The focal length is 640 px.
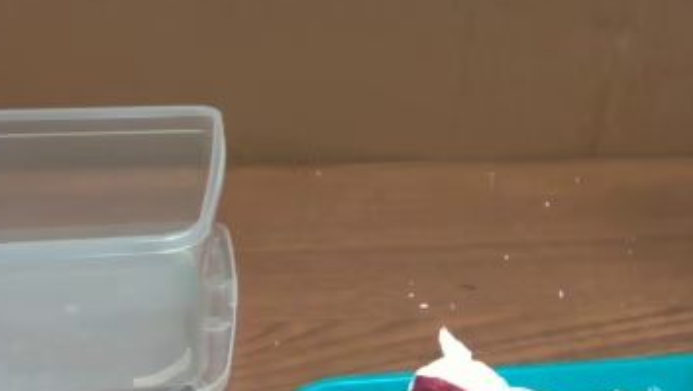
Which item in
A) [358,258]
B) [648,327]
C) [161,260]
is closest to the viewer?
[161,260]

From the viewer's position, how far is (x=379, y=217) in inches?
20.85

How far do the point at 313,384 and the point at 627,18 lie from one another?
467 mm

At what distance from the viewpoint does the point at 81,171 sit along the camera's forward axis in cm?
44.9

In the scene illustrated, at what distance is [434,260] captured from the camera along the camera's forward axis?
0.470 metres

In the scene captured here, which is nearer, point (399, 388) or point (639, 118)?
point (399, 388)

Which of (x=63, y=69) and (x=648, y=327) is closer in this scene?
(x=648, y=327)

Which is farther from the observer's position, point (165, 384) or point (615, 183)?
point (615, 183)

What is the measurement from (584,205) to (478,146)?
124 mm

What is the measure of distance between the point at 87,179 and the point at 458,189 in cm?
31.4

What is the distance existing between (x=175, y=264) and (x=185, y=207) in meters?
0.189

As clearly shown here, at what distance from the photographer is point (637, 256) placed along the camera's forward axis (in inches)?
19.10

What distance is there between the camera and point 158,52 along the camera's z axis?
1.848 feet

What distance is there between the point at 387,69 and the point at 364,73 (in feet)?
0.071

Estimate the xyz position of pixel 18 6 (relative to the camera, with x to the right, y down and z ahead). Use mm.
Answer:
(-273, -156, 533)

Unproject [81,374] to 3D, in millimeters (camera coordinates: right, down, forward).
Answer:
(-137, 92, 318)

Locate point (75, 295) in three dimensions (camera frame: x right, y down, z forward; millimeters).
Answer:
(-128, 47, 294)

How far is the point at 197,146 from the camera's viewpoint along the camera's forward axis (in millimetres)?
441

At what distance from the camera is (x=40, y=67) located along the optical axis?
55.8 cm

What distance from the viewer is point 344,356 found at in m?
0.369

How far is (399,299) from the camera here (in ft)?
1.390

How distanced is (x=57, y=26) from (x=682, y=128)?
23.55 inches

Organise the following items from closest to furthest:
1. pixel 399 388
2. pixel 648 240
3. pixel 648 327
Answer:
pixel 399 388
pixel 648 327
pixel 648 240
